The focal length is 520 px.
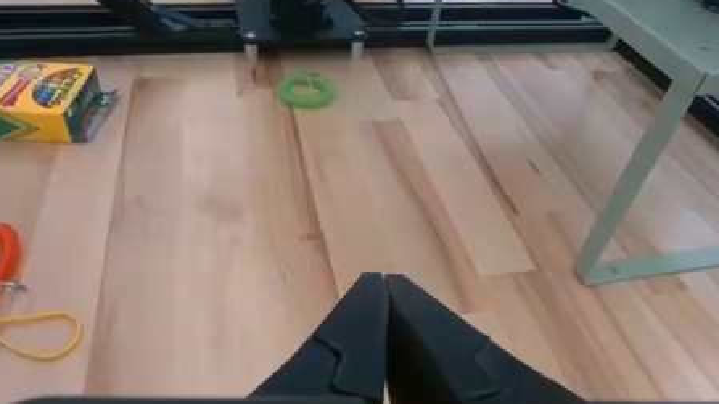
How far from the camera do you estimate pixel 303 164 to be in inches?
15.89

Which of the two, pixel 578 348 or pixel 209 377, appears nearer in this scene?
pixel 209 377

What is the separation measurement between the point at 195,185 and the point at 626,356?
300mm

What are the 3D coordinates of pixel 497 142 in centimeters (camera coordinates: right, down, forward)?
(11.8, -5.1, 45.2)

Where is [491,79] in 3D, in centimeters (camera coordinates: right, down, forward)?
(13.3, -12.4, 53.3)

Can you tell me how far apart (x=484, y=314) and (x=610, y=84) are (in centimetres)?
35.3

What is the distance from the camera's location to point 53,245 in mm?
320

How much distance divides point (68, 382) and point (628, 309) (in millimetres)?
326

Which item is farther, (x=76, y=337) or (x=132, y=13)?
(x=132, y=13)

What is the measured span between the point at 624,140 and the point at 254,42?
0.352 metres

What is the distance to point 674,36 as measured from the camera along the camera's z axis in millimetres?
272

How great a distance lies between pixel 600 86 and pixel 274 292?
42.0cm

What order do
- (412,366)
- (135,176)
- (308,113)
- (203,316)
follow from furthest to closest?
(308,113) > (135,176) > (203,316) > (412,366)

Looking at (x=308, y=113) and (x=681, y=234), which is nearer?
(x=681, y=234)

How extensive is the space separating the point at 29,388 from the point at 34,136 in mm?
213

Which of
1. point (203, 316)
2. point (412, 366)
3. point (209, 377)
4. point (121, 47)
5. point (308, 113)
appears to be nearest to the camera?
point (412, 366)

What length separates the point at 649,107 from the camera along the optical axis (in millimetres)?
524

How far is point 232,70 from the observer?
0.496m

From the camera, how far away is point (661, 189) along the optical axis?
0.429 m

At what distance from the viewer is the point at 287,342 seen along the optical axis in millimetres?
290

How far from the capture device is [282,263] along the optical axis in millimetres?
330

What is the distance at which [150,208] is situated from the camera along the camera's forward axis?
1.154 feet

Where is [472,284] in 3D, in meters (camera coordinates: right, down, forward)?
(0.071, 0.052, 0.334)
